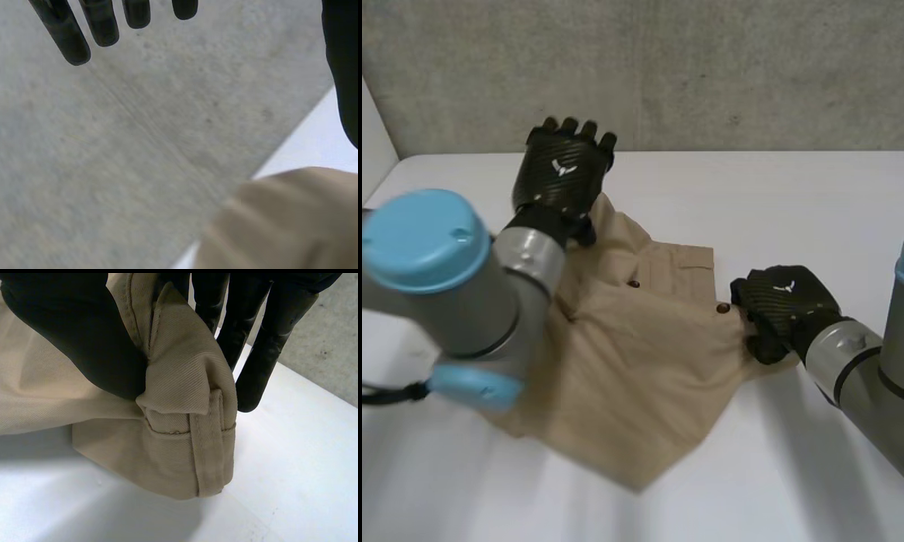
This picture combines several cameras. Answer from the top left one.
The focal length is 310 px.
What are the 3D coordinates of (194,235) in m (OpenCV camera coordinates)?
(0.032, 0.200, 0.604)

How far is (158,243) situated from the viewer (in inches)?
23.12

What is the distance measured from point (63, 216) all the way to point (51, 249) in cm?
5.9

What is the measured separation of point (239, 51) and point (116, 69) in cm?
27.2

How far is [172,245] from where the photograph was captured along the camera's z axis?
59.3 centimetres

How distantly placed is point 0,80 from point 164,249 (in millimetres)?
434

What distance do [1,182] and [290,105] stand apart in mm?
597

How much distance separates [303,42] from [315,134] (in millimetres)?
264

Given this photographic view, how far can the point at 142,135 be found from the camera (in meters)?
0.601

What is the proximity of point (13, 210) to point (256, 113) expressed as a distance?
503 millimetres

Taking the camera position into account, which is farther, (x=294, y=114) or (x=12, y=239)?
(x=294, y=114)

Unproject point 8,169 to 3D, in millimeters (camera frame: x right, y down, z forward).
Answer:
(-297, 61, 543)

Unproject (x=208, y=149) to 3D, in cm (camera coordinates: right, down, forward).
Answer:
(6.2, 3.0, 62.8)

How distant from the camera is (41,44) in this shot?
0.576 metres

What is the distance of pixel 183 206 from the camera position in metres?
0.605

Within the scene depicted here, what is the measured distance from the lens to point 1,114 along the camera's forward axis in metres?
0.549

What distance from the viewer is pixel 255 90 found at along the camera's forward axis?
26.20 inches

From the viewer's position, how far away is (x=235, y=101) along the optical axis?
65.2 centimetres

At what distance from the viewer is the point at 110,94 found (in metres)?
0.595

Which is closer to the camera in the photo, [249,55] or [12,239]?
[12,239]
